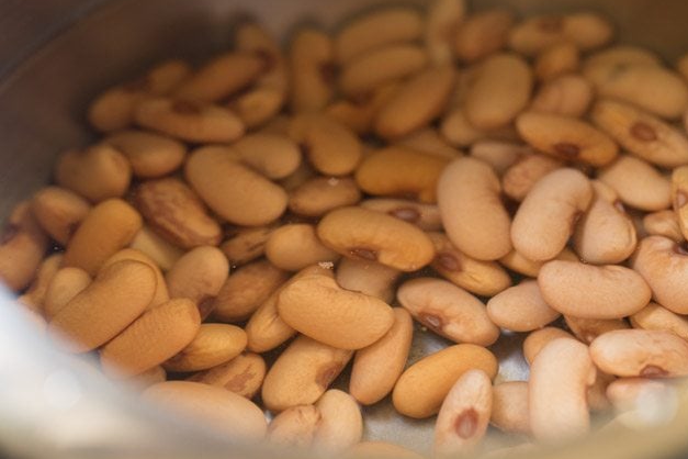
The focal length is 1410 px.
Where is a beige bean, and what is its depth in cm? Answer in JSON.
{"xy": [209, 407], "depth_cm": 16.9}
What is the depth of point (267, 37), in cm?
22.4
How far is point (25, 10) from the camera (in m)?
0.20
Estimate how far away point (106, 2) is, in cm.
21.2
